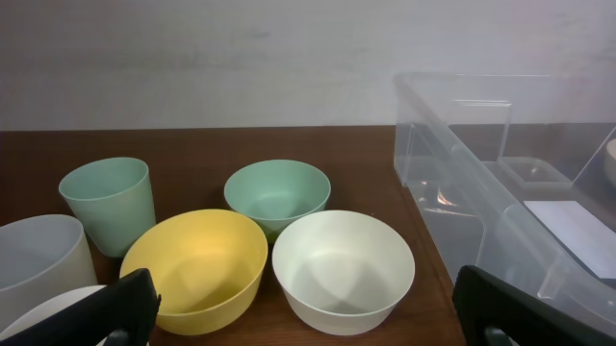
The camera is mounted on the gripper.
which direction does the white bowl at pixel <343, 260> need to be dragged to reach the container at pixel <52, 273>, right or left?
Left.
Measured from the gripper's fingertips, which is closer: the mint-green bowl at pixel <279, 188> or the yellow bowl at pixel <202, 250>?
The yellow bowl.
